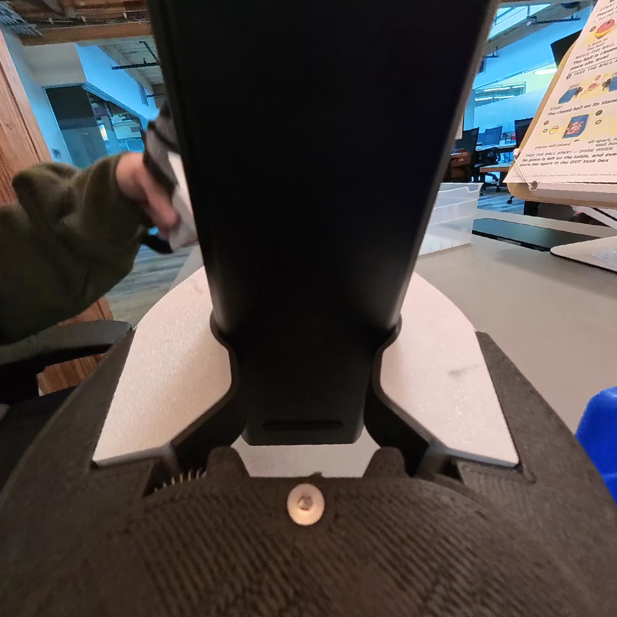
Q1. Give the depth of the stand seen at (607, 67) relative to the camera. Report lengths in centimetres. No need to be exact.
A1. 35

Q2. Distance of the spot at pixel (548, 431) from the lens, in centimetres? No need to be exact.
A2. 7

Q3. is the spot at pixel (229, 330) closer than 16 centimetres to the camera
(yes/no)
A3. yes

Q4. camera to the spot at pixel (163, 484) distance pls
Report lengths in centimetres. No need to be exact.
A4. 6

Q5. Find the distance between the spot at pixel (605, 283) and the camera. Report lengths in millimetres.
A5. 360

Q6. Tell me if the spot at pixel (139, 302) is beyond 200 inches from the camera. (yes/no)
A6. no

